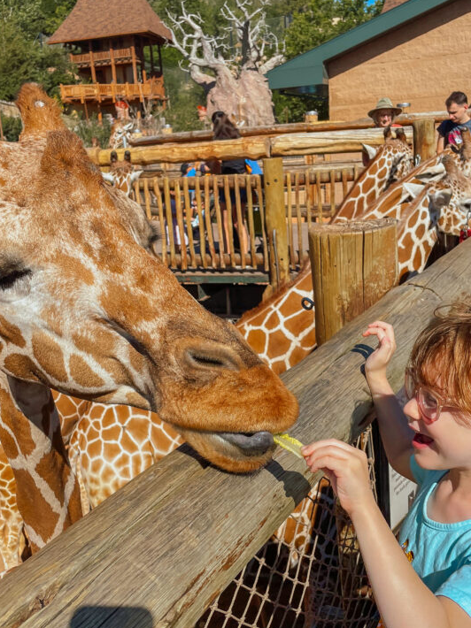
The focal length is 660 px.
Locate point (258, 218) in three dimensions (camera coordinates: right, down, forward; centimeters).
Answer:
(32, -128, 901)

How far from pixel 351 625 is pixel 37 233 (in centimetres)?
180

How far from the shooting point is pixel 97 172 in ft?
7.11

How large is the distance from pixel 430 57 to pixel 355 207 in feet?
46.8

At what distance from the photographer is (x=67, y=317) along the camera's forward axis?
2.03 m

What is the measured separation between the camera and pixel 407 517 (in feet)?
6.27

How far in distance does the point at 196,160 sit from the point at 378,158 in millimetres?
2298

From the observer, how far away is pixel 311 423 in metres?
1.57

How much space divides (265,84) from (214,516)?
33245 millimetres

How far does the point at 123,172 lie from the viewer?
779 centimetres

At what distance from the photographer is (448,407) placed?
1543 millimetres

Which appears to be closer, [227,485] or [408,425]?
[227,485]

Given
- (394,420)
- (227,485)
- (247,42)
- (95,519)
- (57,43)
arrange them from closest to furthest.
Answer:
1. (95,519)
2. (227,485)
3. (394,420)
4. (247,42)
5. (57,43)

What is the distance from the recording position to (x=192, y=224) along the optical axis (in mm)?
9317

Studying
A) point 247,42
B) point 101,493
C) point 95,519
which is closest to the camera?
point 95,519

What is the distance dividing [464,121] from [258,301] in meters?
3.67

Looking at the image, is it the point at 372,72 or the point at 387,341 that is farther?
the point at 372,72

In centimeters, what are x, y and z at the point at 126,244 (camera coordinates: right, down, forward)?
(-33, -21, 202)

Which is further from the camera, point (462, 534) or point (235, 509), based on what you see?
point (462, 534)

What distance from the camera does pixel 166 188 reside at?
913 centimetres

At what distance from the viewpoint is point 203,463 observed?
4.49 ft

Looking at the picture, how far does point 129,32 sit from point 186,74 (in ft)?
47.5

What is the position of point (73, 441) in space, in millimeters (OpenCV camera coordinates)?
(-1014, 800, 4056)
